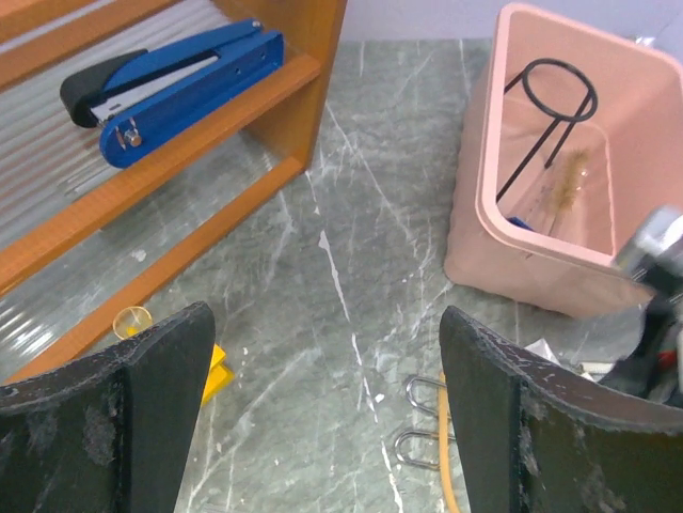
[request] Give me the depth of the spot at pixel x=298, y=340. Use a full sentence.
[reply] The spot at pixel x=298, y=340 is at a depth of 42.9 centimetres.
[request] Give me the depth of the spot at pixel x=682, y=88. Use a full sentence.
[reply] The spot at pixel x=682, y=88 is at a depth of 46.8 centimetres.
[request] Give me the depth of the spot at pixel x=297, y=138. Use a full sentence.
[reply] The spot at pixel x=297, y=138 is at a depth of 45.8 centimetres.
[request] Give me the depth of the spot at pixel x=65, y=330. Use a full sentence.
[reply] The spot at pixel x=65, y=330 is at a depth of 39.4 centimetres.
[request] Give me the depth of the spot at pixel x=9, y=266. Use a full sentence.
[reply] The spot at pixel x=9, y=266 is at a depth of 25.5 centimetres.
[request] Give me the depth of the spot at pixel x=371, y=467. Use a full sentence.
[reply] The spot at pixel x=371, y=467 is at a depth of 39.4 centimetres.
